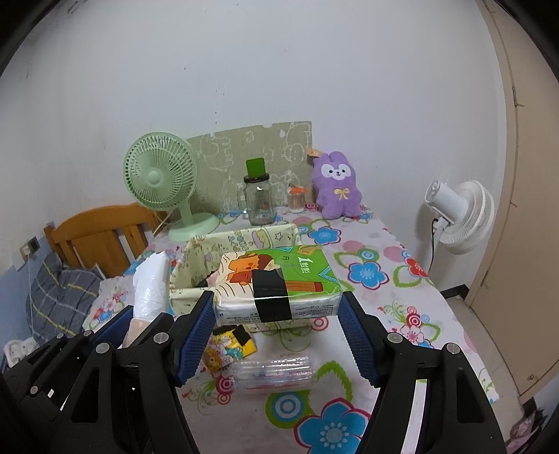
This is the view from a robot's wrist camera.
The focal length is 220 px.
A curtain drawn sideways across the camera's view hides the small yellow packet at column 227, row 345 sooner than the white fan at column 457, row 216. Was it drawn from the left or right?

left

Suppose you list the objects from nearest to farthest relative to the camera. Is the small yellow packet at column 227, row 345 listed later than the white fan at column 457, row 216?

no

After the wrist spins the camera 180 degrees about its viewing axis, where does the white fan at column 457, row 216 appear, left or right?

left

Would an on-camera flash light the small yellow packet at column 227, row 345 less strongly than the white fan at column 457, row 216?

no

